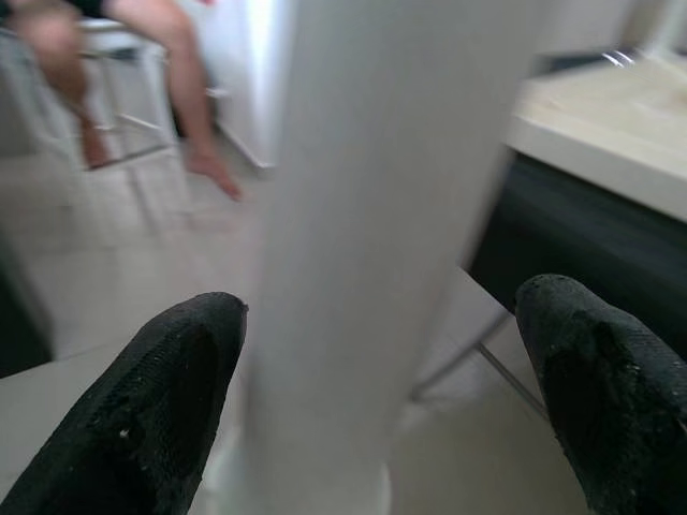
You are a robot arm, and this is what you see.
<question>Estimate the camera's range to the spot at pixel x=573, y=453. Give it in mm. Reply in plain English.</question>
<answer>It's about 75mm away.</answer>
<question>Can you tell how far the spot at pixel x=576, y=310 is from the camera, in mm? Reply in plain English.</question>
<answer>79mm, roughly.</answer>
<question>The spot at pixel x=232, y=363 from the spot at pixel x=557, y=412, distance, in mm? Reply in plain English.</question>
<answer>Approximately 64mm.</answer>
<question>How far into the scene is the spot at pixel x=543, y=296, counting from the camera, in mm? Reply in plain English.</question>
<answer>Approximately 91mm.</answer>
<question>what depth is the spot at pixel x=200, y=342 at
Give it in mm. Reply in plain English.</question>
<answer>Depth: 77mm.</answer>
